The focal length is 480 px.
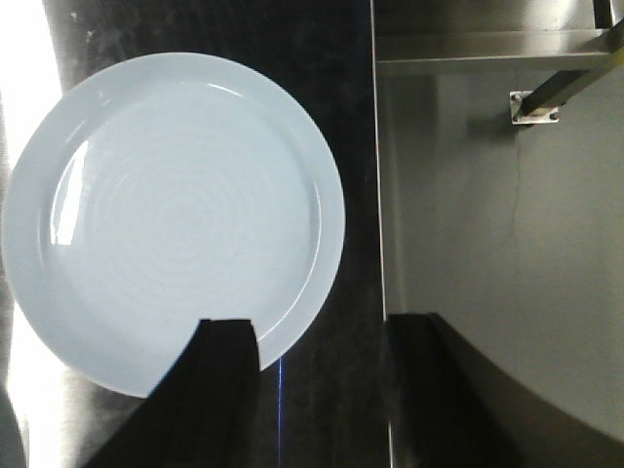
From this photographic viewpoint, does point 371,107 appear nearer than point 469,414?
No

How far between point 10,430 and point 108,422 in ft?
0.18

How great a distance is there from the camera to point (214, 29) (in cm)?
28.1

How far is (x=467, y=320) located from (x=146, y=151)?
3.059 feet

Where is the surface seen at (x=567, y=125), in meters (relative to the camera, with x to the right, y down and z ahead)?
(0.579, -0.208, 1.094)

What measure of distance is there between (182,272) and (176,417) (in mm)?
203

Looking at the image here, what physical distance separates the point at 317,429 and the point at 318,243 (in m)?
0.10

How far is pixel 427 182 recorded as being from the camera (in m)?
1.07

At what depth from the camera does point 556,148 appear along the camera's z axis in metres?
1.09

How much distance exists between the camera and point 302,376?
26.2cm

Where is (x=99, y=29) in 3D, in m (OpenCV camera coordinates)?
(-0.121, -0.108, 0.280)

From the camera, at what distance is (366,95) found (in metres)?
0.28

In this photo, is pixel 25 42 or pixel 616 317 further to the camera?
pixel 616 317

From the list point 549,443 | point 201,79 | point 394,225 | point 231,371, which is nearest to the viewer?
point 549,443

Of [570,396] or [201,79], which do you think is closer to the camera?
[201,79]

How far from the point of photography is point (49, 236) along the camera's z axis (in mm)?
272

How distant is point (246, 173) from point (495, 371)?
0.686 ft

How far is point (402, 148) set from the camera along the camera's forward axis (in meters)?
1.09

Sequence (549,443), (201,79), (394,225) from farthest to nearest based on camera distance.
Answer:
(394,225) → (201,79) → (549,443)

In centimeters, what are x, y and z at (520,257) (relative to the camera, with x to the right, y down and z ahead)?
(46.0, 8.9, 106.6)

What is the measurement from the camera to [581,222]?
1075 mm

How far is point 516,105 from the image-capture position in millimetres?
1087

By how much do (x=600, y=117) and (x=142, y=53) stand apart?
1.12 metres
